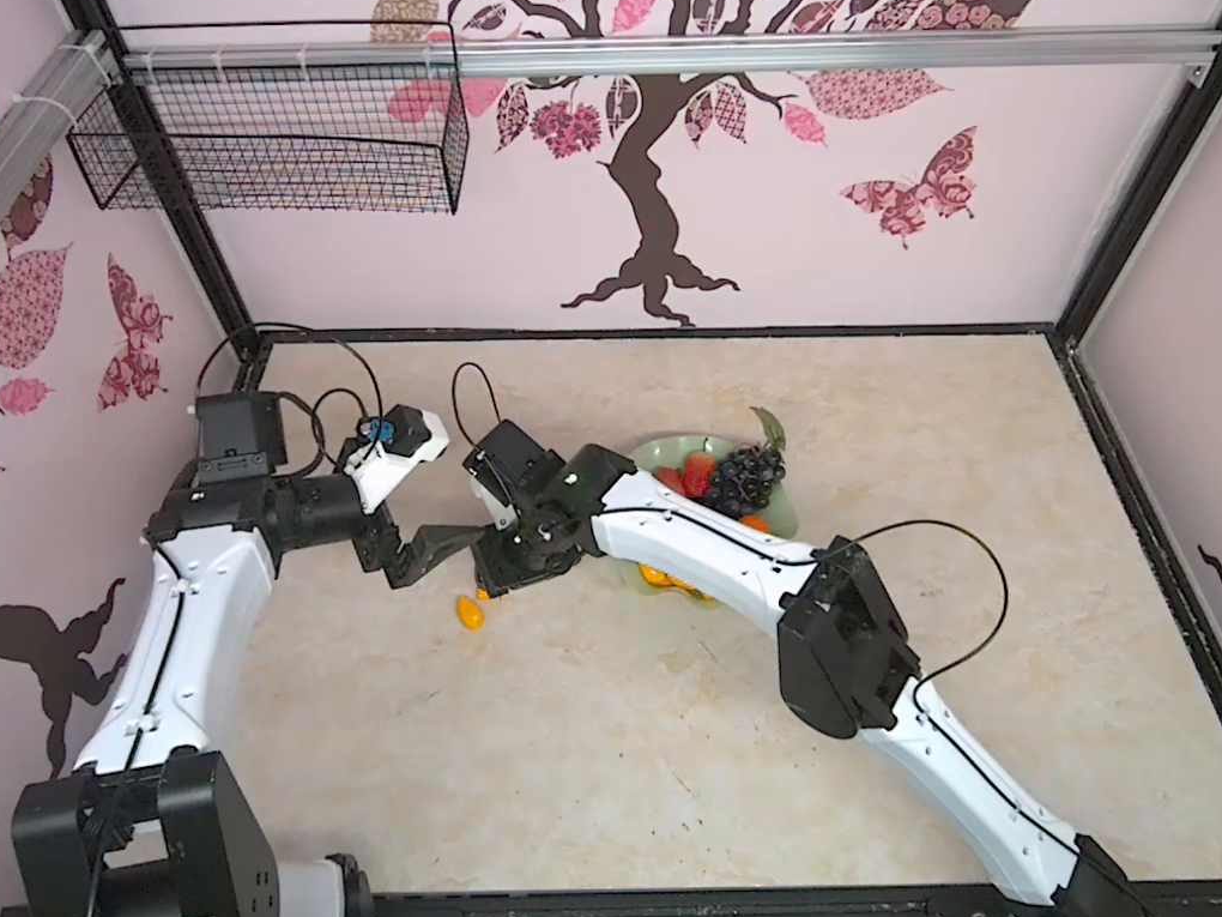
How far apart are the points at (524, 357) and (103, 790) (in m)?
0.844
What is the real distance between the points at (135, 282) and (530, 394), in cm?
48.5
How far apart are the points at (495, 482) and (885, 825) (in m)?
0.495
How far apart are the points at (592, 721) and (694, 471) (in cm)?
29.8
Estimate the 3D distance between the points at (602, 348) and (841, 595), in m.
0.658
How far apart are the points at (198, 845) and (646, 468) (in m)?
0.673
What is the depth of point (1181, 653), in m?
0.938
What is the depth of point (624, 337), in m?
1.241
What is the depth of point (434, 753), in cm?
88.1
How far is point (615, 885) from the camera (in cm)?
79.4
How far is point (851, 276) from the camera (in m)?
1.231
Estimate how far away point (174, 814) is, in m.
0.408
